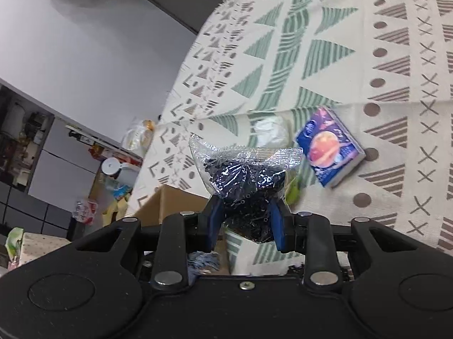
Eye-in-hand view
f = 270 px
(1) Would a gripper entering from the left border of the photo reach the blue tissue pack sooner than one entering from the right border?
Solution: No.
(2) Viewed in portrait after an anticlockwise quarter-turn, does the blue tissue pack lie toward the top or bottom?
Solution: Top.
